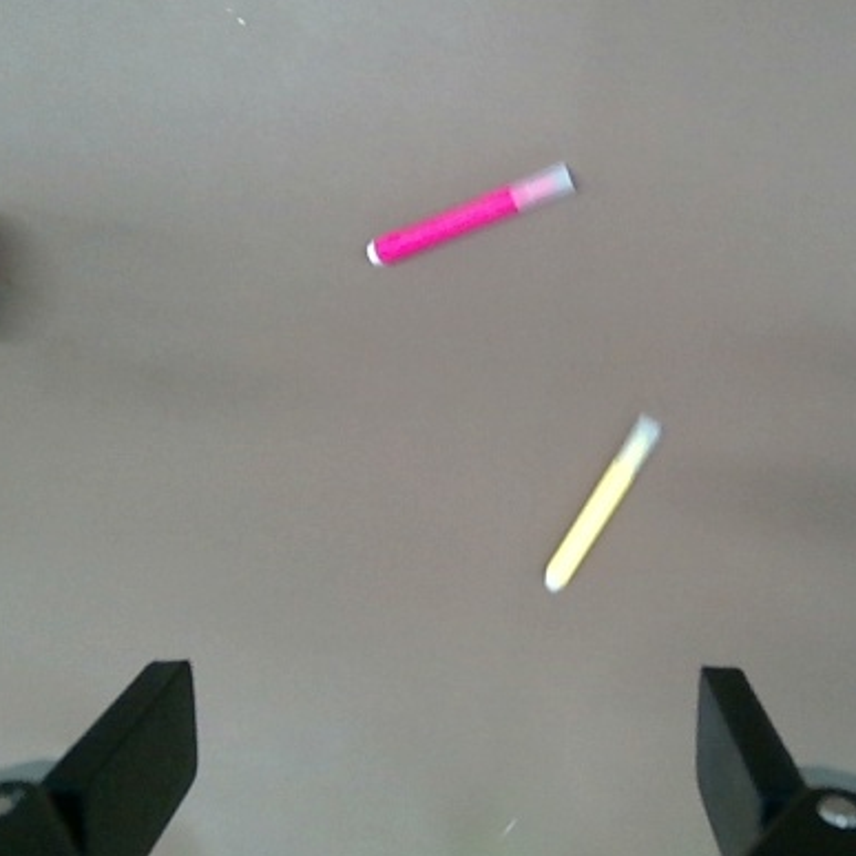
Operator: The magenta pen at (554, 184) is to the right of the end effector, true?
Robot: Yes.
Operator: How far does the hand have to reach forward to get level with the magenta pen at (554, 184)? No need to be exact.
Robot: Roughly 37cm.
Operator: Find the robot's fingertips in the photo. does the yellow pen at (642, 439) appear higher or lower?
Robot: Higher.
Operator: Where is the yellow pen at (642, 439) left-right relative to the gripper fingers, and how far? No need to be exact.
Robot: Right by 10cm.
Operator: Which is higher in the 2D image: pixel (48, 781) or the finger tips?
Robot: The finger tips.
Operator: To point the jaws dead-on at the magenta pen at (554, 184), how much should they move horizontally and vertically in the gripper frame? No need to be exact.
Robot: Right by 4cm / up by 13cm.
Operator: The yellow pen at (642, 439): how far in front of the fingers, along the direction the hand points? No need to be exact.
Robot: Roughly 38cm.
